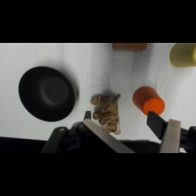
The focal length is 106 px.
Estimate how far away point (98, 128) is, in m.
0.097
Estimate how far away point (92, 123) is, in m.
0.105
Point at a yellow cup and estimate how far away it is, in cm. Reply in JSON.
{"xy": [184, 54], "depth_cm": 25.5}
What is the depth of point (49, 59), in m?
0.342
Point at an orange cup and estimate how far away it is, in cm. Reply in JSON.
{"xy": [148, 101], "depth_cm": 27.2}
